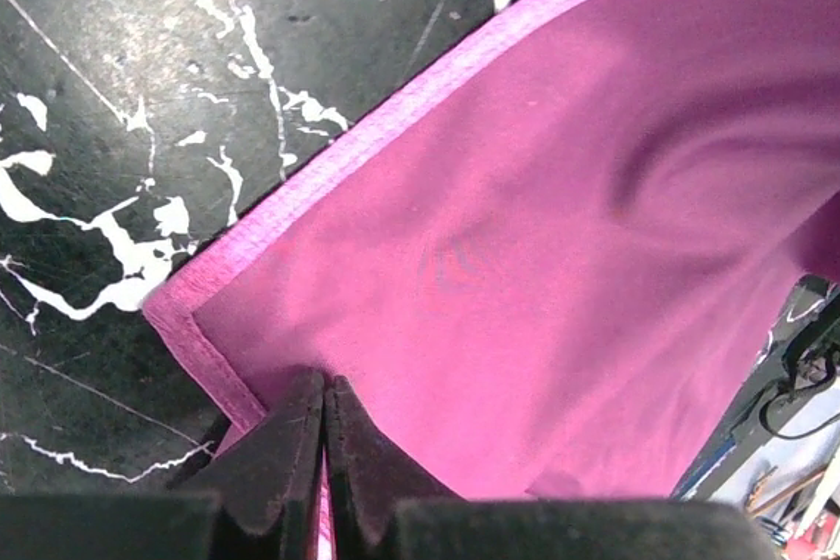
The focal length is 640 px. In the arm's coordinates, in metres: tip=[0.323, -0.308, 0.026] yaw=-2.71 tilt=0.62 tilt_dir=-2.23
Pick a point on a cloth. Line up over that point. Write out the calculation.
Cloth: pixel (684, 140)
Where the gripper would land: (311, 370)
Gap right in the image ≈ 0.111 m
Gap up in the image ≈ 0.040 m
Image right, in the arm's axes = (cos(yaw), sin(yaw)) = (cos(-2.71), sin(-2.71)) = (-0.908, -0.418)
Image up, in the arm's axes = (-sin(yaw), cos(yaw)) = (0.418, -0.908)
Move = gap right × image right + gap up × image up = 0.111 × (-0.908, -0.418) + 0.040 × (0.418, -0.908) = (-0.084, -0.083) m
Target = tip + move = (0.323, -0.308) + (-0.084, -0.083) = (0.239, -0.391) m
Length of the move = √((-0.084)² + (-0.083)²) = 0.118 m
Lined up before moving (within 0.02 m)? 0.118 ≥ 0.02, so no
